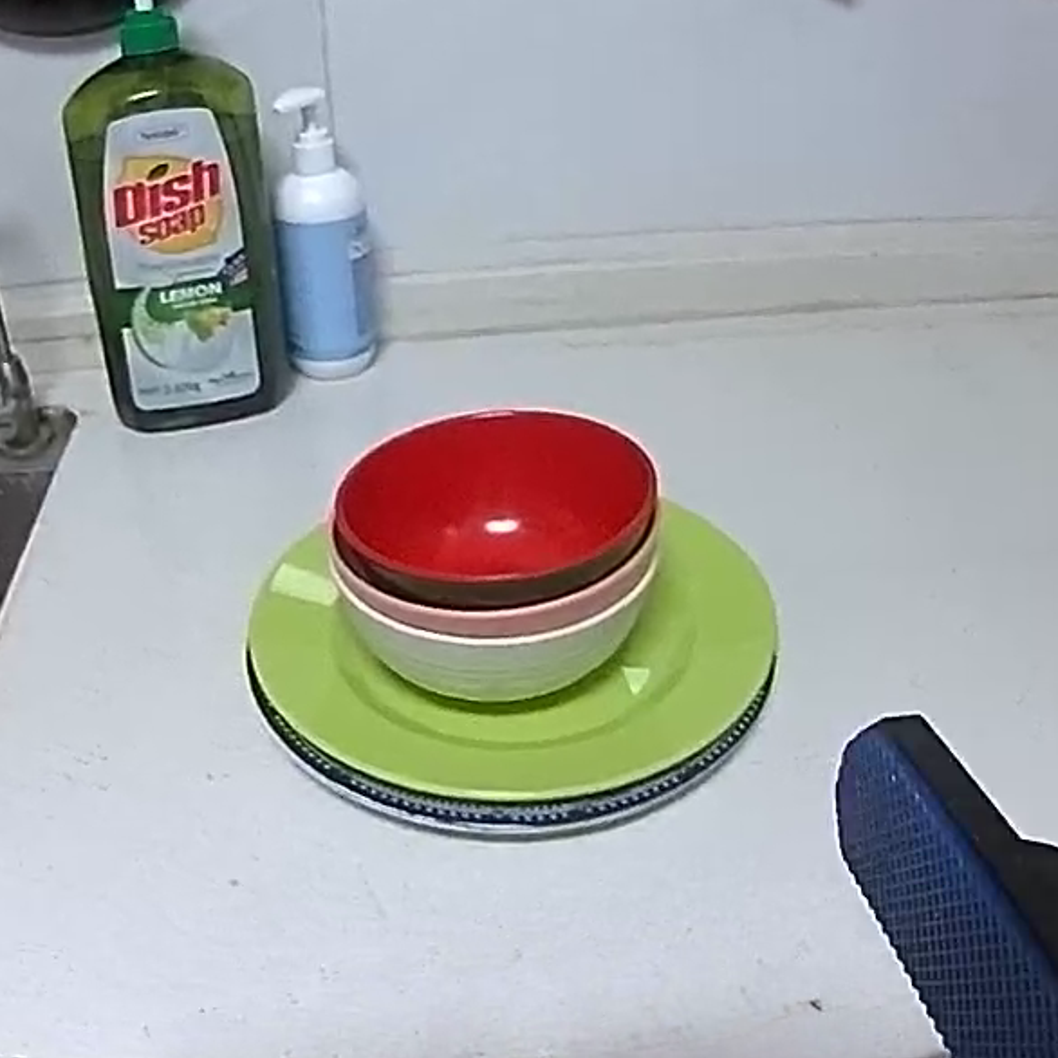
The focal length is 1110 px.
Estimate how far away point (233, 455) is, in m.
0.606
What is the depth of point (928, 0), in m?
0.645
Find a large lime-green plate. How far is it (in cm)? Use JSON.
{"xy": [688, 676], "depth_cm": 39.4}
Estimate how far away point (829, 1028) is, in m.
0.271
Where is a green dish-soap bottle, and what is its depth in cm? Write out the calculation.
Position in the image: (157, 129)
Opposite edges: (74, 194), (259, 165)
Span in the image = √((259 − 74)² + (194 − 165)²) = 187 px
Actual span ≈ 10.1 cm
Depth = focal length × actual span / span in the image = 1110 × 10.1 / 187 = 60.0 cm
